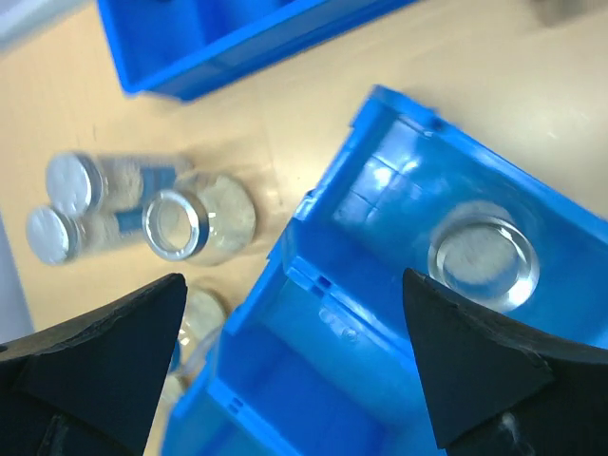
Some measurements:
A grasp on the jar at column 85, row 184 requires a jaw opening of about 5.6 cm.
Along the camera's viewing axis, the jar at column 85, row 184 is 31.8 cm out.
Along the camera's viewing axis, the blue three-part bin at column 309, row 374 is 41.2 cm out.
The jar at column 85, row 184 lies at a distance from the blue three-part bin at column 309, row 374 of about 29.1 cm.
